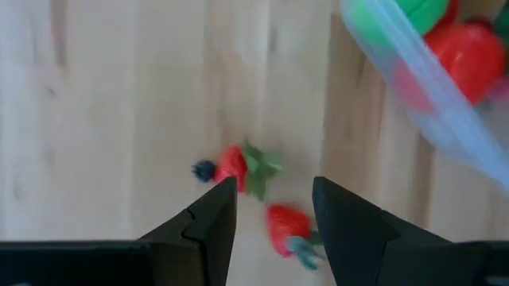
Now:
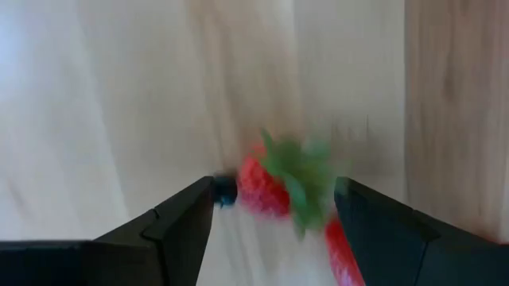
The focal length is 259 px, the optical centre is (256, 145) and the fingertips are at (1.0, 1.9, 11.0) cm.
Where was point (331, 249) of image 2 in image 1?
[272, 223]
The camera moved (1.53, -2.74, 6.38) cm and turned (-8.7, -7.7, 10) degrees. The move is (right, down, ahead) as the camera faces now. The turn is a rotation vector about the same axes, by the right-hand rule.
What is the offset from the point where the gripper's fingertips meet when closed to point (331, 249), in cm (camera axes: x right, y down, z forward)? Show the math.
Match in image 1: (272, 223)
Lens distortion: small
Corrected for the turn = (272, 223) rotated by (8.7, 7.7, -10) degrees = (316, 176)
Parallax in y = 176 − 249 = -73 px
Pixels from centre = 176 − 145 = 31 px
Depth = (focal length × move down − pixels from centre × move ahead) ÷ parallax = (259 × (-2.74) − 31 × 6.38) ÷ (-73) = (-709.66 − 197.78) ÷ (-73) = -907.44 ÷ (-73) = 12.4 cm
Right of the camera = (x − centre x) × depth ÷ focal length = (331 − 256) × 12.4 ÷ 259 = 3.6 cm
Down from the camera = (y − centre y) × depth ÷ focal length = (249 − 145) × 12.4 ÷ 259 = 5.0 cm
From the fingertips = (right, down, depth) − fingertips = (3.6, 5.0, 12.4) − (1.0, 1.9, 11.0) = (2.6, 3.1, 1.4) cm
Between the fingers? no
